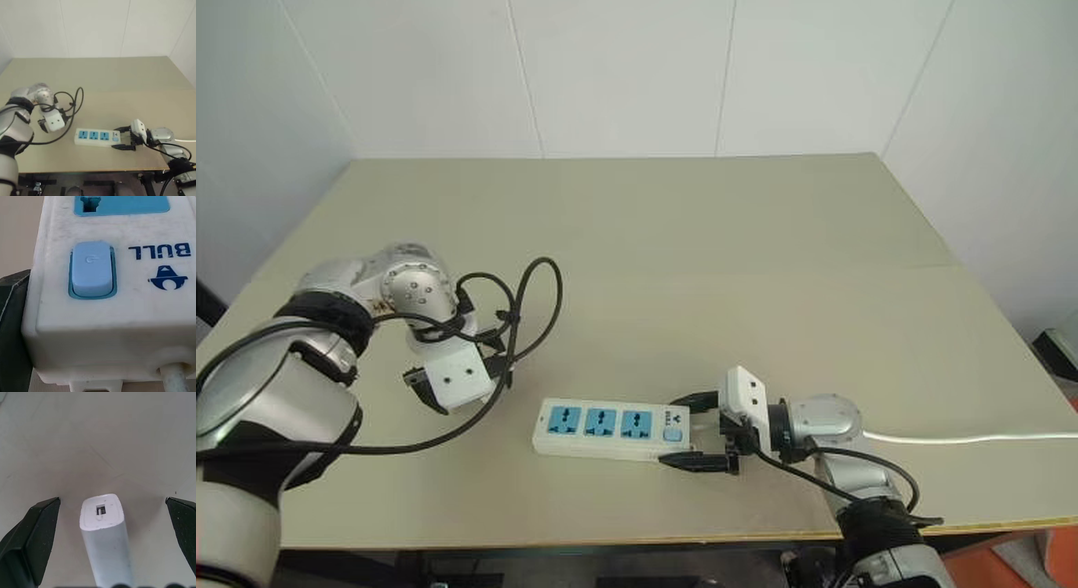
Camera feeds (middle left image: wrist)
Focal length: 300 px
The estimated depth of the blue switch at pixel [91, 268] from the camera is 0.078 metres.
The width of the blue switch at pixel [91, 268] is 0.011 metres.
